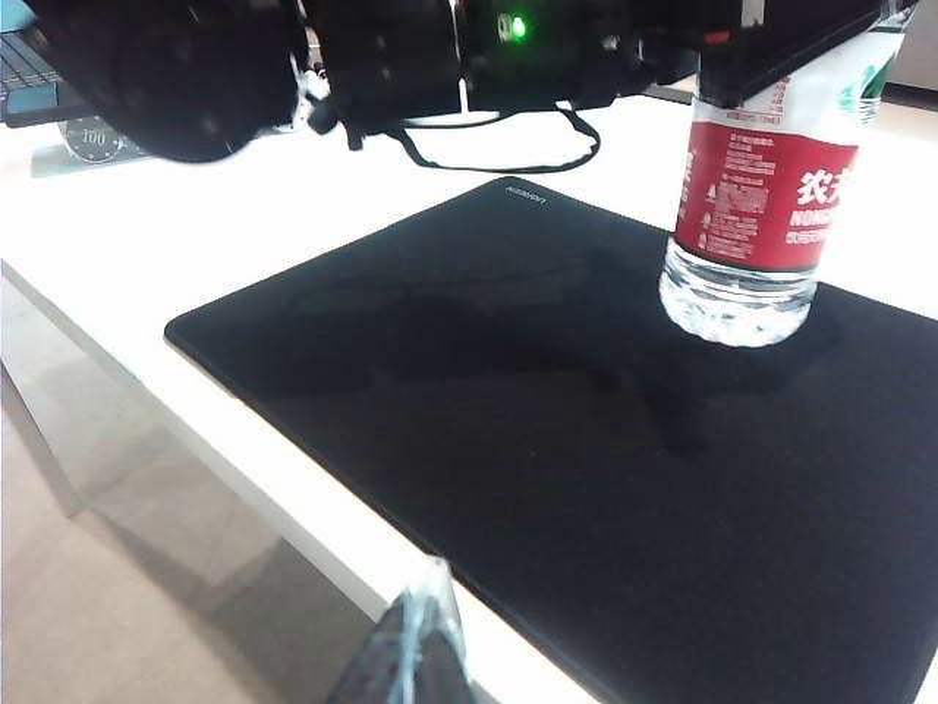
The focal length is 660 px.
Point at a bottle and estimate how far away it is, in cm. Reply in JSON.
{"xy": [770, 160], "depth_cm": 24.7}
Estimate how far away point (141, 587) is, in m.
1.062
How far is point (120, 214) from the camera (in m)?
0.486
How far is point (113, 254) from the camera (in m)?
0.437
